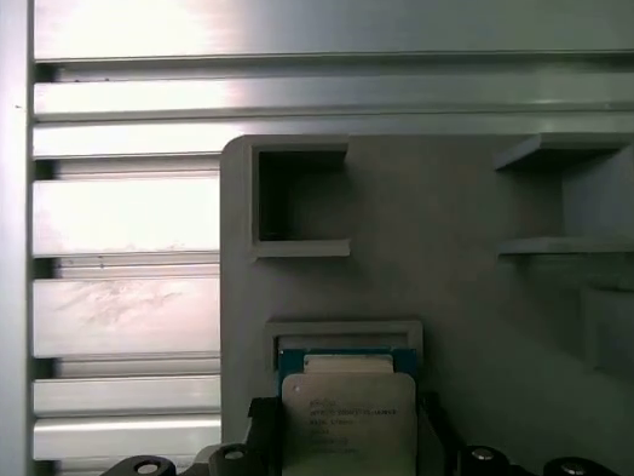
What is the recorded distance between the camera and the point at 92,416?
0.192 meters

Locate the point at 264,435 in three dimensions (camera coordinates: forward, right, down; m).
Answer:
(0.129, -0.014, 0.053)

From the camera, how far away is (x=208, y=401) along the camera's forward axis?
19.2cm

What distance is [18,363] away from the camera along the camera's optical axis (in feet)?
0.626

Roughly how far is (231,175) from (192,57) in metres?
0.053

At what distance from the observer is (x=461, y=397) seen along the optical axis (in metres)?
0.186

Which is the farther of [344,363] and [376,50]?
[376,50]

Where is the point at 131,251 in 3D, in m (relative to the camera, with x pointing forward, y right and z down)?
(0.193, -0.075, 0.005)

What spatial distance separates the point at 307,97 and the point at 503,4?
9.1cm

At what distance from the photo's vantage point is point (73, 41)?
19.5cm

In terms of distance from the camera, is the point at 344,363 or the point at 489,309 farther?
the point at 489,309

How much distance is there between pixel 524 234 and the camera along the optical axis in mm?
188

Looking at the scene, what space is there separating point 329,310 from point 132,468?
9.5cm

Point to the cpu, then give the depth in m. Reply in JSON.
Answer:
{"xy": [349, 429], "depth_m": 0.151}

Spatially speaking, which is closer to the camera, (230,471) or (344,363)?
(230,471)

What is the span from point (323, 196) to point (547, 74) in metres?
0.108

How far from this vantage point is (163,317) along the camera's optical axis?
19.2cm

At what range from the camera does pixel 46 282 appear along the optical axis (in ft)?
0.631
